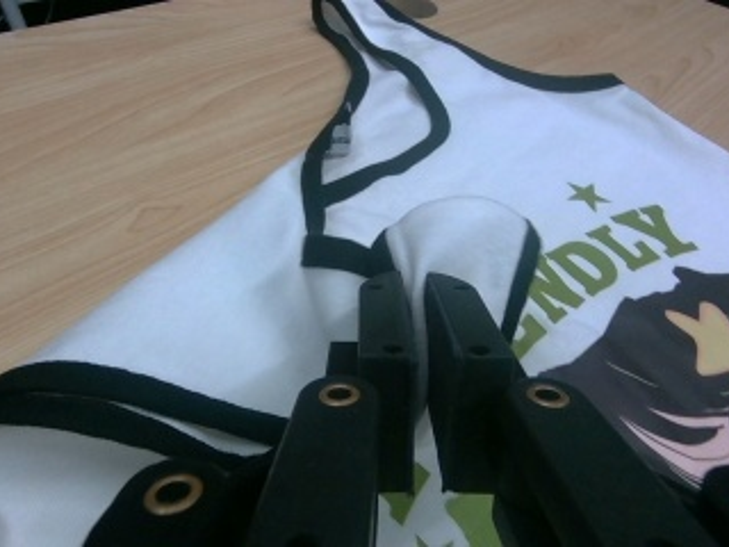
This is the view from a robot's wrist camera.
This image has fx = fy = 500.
Prompt: Which sits in front relative to the camera, the spot at pixel 213,390 or the spot at pixel 160,85? Reply in plain English.
Response: The spot at pixel 213,390 is nearer.

Prompt: Which sits in front relative to the camera, the spot at pixel 306,71 or the spot at pixel 137,251? Reply in plain English.
Response: The spot at pixel 137,251 is nearer.

Prompt: Which sits in front relative to the camera, the spot at pixel 675,42 or the spot at pixel 96,80? Reply in plain English.
Response: The spot at pixel 96,80 is nearer.

Prompt: From the spot at pixel 160,85, how far is the spot at pixel 137,251? Reply in plain English.
Response: approx 12.1cm

Prompt: Depth to the spot at pixel 35,112, please. Reply in plain English.
Response: The spot at pixel 35,112 sits about 23.0cm away.

Prompt: distance from the spot at pixel 675,42 to the spot at pixel 96,80? Reply in plain English.
Response: About 38.1cm, straight-line.

